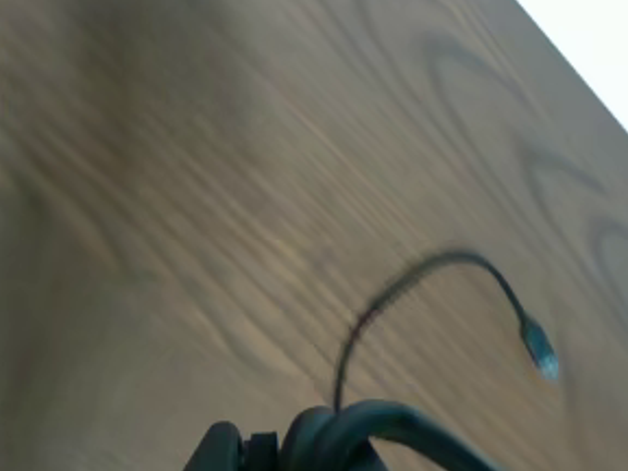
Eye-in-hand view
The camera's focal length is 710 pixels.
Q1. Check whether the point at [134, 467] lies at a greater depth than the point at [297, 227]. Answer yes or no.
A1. no

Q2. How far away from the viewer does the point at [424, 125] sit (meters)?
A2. 0.479 meters

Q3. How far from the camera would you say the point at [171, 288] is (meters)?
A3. 0.365 meters

